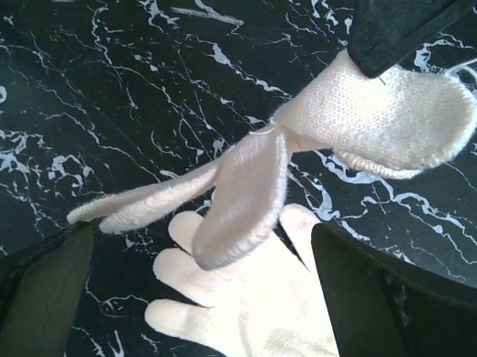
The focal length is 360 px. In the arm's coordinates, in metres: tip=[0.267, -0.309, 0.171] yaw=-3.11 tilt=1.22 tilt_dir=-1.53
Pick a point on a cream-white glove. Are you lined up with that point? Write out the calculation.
Cream-white glove: at (260, 325)
Spot straight below the gripper: (213, 273)
Gap right in the picture ≈ 0.036 m
Gap up in the picture ≈ -0.040 m
Picture right, in the arm's axes = (cos(yaw), sin(yaw)) = (cos(-3.11), sin(-3.11)) = (-1.000, -0.032)
Picture up, in the arm's axes = (-sin(yaw), cos(yaw)) = (0.032, -1.000)
Move = gap right × picture right + gap up × picture up = 0.036 × (-1.000, -0.032) + (-0.040) × (0.032, -1.000) = (-0.037, 0.039) m
Goal = tip + move = (0.267, -0.309) + (-0.037, 0.039) = (0.230, -0.270) m
Distance to move = √((-0.037)² + 0.039²) = 0.054 m
Lined up (within 0.02 m)? 0.054 ≥ 0.02, so no
